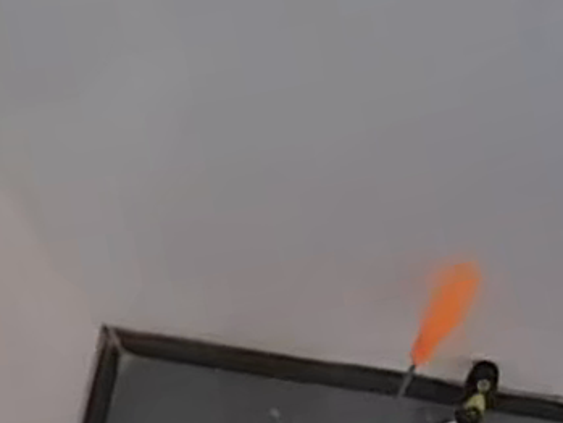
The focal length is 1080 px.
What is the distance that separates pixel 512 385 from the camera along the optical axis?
3.726 feet

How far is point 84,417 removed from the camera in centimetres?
120.5

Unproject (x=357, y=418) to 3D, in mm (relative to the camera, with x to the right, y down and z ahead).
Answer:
(87, 238, 1233)

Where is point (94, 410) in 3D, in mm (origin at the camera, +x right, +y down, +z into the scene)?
(-211, 225, 1221)

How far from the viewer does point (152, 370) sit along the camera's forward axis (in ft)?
4.08

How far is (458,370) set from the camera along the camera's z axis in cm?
113.9

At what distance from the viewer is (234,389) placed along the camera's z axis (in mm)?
1244

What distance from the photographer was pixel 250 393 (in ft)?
4.09

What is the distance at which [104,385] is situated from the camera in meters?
1.23

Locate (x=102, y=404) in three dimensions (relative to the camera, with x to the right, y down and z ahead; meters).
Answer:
(-0.204, 0.219, 1.230)

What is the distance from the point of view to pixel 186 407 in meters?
1.24

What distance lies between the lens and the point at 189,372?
124.6 centimetres

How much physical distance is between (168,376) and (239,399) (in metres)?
0.09
